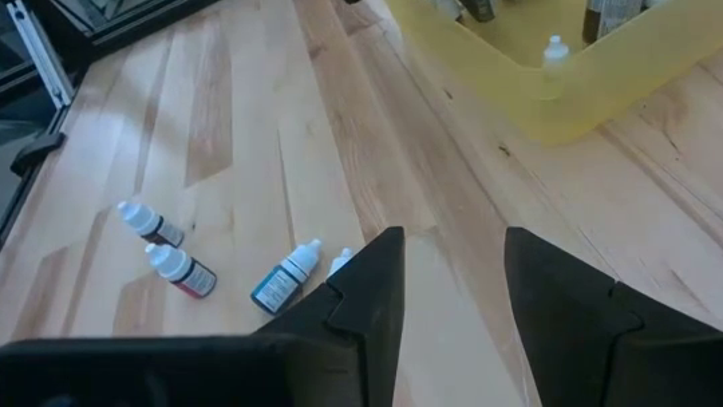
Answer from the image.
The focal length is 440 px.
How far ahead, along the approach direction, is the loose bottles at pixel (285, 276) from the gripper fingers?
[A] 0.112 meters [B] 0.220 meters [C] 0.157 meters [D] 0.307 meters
[A]
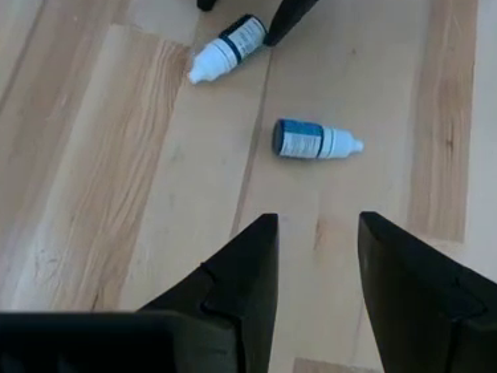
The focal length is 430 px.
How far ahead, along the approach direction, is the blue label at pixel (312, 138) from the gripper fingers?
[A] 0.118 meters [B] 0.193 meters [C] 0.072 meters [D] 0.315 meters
[A]
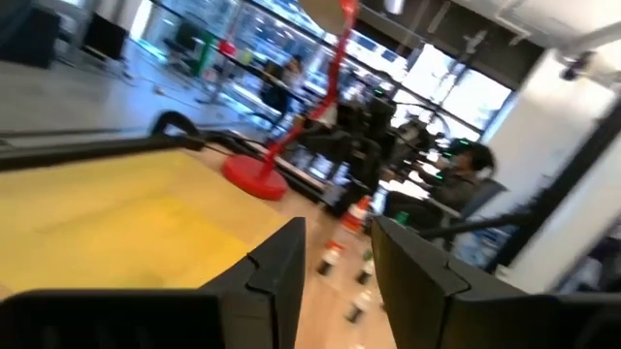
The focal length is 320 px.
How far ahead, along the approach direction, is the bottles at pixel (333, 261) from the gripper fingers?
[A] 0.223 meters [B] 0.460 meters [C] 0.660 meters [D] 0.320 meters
[D]
